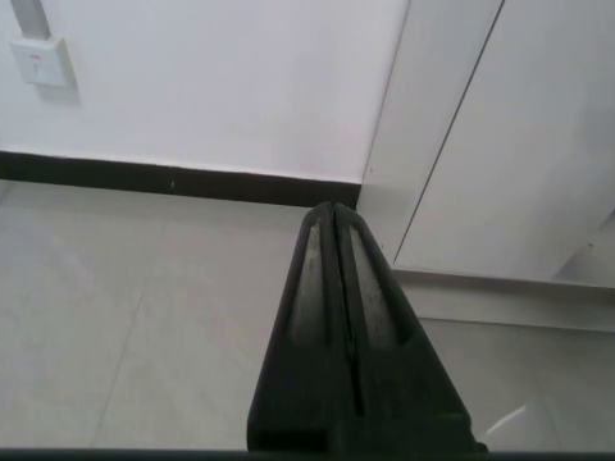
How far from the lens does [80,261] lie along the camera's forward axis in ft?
2.015

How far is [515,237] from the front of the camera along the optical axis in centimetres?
49.2

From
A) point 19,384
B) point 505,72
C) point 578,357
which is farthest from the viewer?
point 578,357

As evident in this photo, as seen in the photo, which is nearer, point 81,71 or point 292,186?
point 81,71

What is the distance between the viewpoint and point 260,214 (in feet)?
2.377

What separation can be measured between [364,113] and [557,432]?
0.512 metres

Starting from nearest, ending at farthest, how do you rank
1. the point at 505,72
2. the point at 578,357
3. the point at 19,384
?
the point at 505,72 < the point at 19,384 < the point at 578,357

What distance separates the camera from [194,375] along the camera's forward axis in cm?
52.4

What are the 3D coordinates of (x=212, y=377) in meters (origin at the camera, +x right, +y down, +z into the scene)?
(-0.122, 0.187, 0.526)

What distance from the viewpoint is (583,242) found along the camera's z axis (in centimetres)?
50.0

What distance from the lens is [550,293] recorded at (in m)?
0.670

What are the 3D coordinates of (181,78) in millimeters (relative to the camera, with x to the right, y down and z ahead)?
(-180, -215, 589)

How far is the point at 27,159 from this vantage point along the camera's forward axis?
666 mm

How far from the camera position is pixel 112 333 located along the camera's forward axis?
1.795 ft

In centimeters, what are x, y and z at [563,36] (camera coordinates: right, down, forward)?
(19.8, -15.1, 32.7)

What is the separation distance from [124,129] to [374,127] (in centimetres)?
38.7

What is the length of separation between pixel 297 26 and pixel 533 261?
0.425m

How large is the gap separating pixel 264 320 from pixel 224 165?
26.7cm

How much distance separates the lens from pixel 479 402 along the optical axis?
560 mm

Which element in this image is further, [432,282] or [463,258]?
[432,282]

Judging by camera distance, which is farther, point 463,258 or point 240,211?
point 240,211

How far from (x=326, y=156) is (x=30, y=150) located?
1.571ft
